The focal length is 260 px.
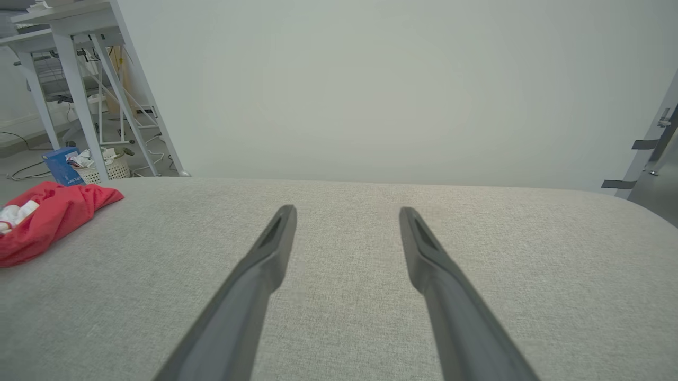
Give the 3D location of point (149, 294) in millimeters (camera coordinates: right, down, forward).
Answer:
(-195, 108, 262)

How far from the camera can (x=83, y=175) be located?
51.51 inches

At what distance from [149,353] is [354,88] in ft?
1.794

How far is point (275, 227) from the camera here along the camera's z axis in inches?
3.81

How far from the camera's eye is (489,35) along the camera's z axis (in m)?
0.464

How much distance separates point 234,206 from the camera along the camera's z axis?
15.67 inches

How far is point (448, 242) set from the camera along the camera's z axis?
0.987 feet

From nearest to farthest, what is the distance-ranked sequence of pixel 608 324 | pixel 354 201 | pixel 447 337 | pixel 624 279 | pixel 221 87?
pixel 447 337 → pixel 608 324 → pixel 624 279 → pixel 354 201 → pixel 221 87

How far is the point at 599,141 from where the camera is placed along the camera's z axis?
0.504 meters

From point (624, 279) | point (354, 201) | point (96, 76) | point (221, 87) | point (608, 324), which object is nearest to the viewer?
point (608, 324)

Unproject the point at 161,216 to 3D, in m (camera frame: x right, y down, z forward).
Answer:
(-0.266, 0.041, 0.387)

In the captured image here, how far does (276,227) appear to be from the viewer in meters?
0.097

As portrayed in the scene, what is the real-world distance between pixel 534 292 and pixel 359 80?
0.484 m

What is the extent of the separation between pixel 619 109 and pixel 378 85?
0.462 metres

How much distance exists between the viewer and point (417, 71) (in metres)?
0.525

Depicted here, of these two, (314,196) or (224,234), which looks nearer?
(224,234)

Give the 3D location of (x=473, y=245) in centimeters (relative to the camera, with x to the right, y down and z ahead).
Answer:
(15.4, 6.4, 29.3)

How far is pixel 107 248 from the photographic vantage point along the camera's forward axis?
0.332m

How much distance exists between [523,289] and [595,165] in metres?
0.491

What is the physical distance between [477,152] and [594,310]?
16.31 inches

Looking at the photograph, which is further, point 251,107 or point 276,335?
point 251,107

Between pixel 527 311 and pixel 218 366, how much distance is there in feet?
0.858

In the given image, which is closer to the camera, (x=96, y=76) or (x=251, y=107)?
(x=251, y=107)
